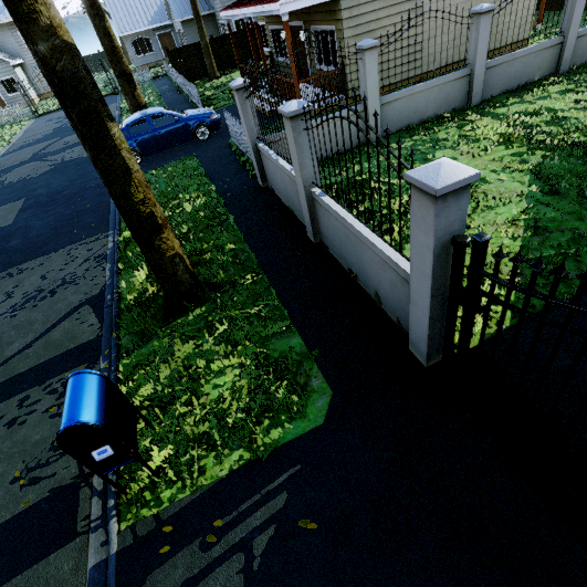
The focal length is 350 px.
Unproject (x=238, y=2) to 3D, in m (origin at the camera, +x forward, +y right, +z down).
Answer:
(14.83, -2.34, -12.33)

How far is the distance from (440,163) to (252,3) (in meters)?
13.2

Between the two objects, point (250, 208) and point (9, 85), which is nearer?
point (250, 208)

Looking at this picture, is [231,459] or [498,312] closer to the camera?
[231,459]

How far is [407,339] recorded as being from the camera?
478cm

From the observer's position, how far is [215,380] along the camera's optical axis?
16.4 ft

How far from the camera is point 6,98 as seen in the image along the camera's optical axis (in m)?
32.3

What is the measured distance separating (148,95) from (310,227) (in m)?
24.3

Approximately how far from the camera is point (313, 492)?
3649mm

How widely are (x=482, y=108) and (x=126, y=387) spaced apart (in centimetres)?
1139

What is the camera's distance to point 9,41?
32.4 metres

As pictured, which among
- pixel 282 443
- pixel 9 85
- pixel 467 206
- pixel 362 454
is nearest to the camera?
pixel 467 206

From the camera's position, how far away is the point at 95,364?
5.90m

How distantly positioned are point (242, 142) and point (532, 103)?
8.27 metres

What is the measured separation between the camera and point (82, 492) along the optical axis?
14.1ft

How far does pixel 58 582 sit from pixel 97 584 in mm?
453

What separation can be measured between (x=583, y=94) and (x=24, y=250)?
51.6ft

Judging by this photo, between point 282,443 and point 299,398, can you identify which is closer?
point 282,443

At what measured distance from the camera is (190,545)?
3586 mm

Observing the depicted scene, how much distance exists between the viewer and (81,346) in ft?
20.6

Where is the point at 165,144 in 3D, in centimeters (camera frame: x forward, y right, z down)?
(1329, -483, -563)

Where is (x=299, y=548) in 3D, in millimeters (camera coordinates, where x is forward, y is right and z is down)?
(3329, 52, 2377)

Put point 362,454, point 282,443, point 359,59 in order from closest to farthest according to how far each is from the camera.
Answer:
point 362,454
point 282,443
point 359,59
